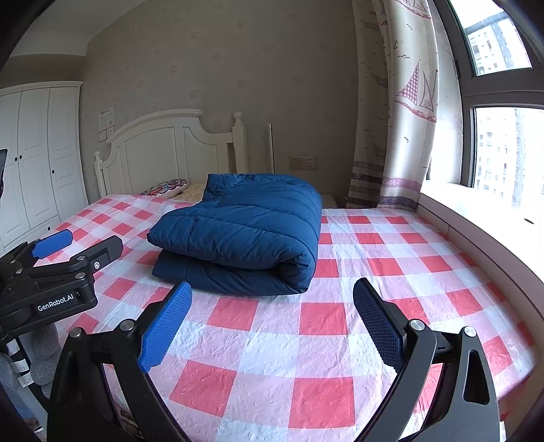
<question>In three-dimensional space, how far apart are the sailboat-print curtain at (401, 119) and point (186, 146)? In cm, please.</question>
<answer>That's roughly 127.7 centimetres.</answer>
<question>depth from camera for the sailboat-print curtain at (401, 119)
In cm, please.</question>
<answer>I'd say 42.9 centimetres.</answer>
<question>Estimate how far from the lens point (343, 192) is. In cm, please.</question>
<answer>It's 126.0 centimetres away.</answer>
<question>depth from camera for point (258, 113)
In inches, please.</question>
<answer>It's roughly 45.9 inches from the lens.</answer>
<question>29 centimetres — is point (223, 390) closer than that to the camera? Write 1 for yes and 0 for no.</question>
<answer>1</answer>
